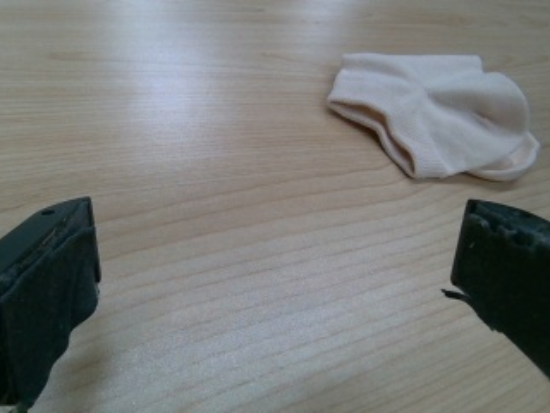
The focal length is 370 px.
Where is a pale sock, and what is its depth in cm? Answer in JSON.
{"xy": [442, 110], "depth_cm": 19.1}
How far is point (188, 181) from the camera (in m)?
0.149
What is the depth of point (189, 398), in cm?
10.1
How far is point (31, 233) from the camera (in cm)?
7.0
